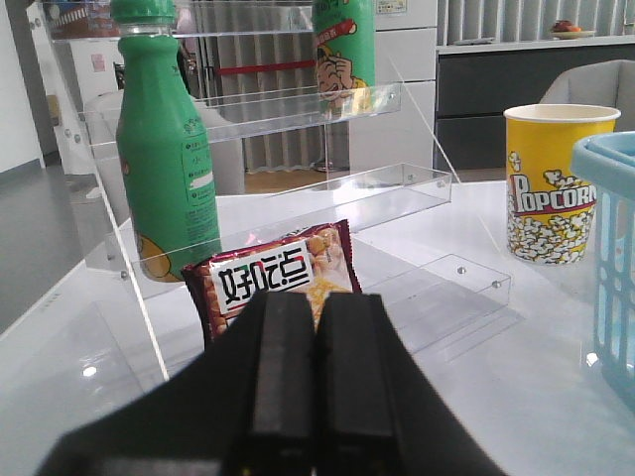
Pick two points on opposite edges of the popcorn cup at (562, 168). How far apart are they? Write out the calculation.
Real size ≈ 19.7 cm
Edges: (562, 104), (562, 264)
Size in the image = 264 - 104 = 160 px
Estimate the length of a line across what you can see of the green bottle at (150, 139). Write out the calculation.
Real size ≈ 6.5 cm
Edges: (116, 144), (208, 132)
Size in the image = sqrt((208 - 116)^2 + (144 - 132)^2) = 93 px
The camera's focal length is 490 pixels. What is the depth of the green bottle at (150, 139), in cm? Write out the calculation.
Depth = focal length * real size / size in the image = 490 * 6.5 / 93 = 34.2 cm
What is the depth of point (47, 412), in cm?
39.7
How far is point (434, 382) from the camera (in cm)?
40.3
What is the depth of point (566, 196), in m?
0.548
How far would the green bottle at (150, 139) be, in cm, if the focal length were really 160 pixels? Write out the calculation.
Depth = focal length * real size / size in the image = 160 * 6.5 / 93 = 11.2 cm
